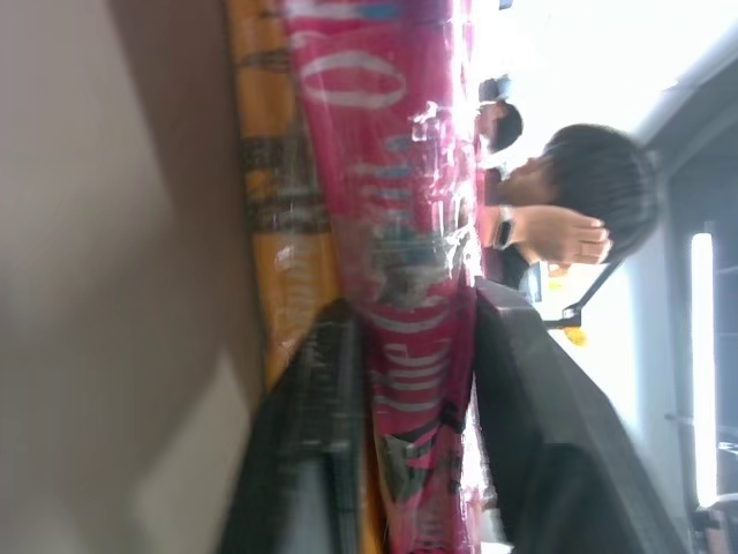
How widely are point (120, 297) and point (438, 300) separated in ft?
0.175

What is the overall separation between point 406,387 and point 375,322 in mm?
14

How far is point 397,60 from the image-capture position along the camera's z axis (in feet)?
0.221

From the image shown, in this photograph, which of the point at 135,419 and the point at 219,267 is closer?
the point at 135,419

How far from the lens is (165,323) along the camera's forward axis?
8.3cm

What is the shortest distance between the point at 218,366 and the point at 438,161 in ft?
0.208

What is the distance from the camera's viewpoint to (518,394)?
67mm

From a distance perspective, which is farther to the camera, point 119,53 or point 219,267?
point 219,267

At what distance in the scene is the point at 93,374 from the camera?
70 mm

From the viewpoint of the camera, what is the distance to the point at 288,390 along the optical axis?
0.067 meters

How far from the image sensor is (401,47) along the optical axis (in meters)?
0.067

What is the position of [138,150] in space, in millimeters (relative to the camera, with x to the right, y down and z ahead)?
(-40, -22, 78)

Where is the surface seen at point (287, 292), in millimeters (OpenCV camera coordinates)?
(-18, 3, 99)

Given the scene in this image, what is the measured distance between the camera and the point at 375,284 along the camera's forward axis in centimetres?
8.2

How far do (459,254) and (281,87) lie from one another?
0.154 ft

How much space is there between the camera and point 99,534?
7.1 cm

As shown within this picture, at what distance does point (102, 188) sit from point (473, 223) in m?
0.061

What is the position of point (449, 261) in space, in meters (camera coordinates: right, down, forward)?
(0.013, -0.003, 0.079)

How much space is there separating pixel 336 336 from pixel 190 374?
34 mm

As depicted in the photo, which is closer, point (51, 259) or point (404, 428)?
point (51, 259)

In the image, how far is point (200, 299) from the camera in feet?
0.304
